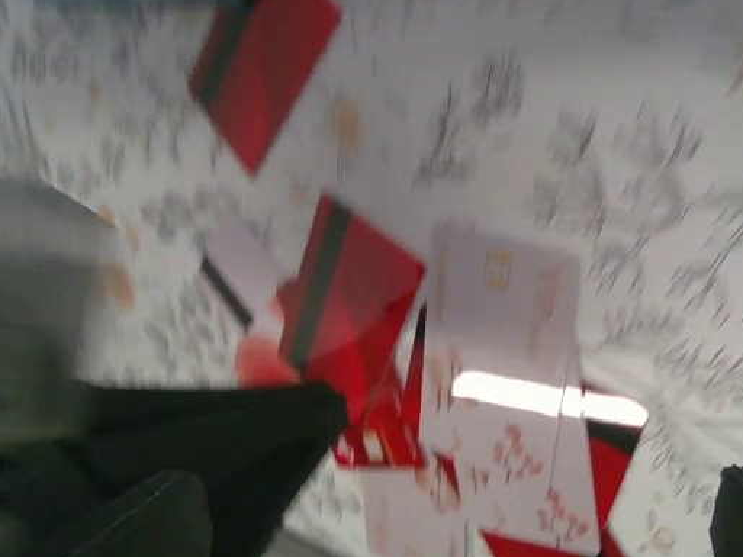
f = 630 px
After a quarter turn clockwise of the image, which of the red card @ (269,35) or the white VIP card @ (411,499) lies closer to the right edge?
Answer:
the red card
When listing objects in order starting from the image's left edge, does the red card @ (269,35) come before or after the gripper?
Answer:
before
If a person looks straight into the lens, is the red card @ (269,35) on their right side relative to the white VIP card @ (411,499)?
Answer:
yes
